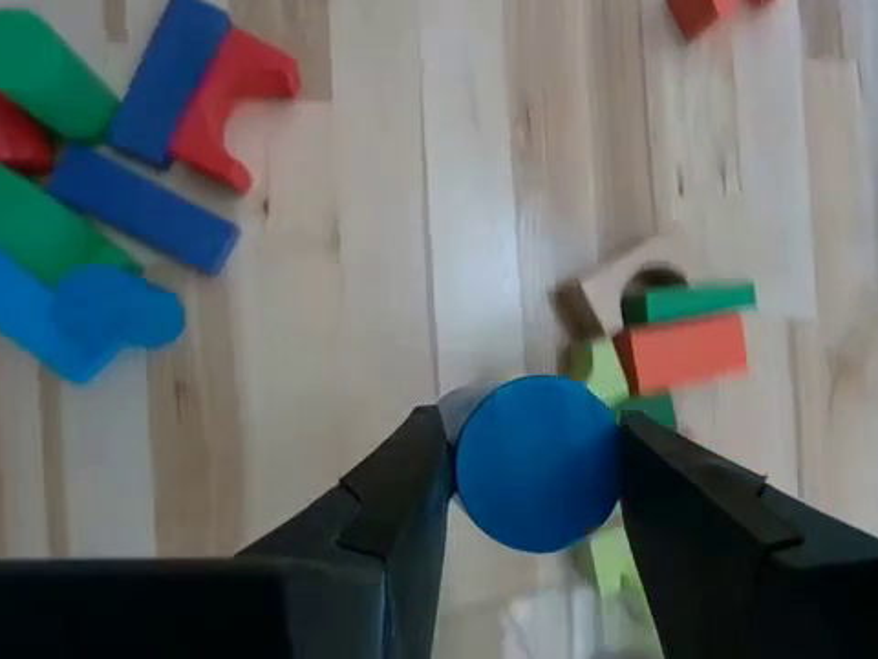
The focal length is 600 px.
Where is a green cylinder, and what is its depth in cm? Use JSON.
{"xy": [22, 61], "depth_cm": 20.6}
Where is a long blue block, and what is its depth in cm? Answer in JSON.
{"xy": [96, 185], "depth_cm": 25.0}
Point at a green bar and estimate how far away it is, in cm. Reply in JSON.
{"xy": [6, 213], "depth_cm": 23.9}
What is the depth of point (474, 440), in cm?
9.5
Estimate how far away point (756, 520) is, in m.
0.065
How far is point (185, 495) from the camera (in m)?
0.270
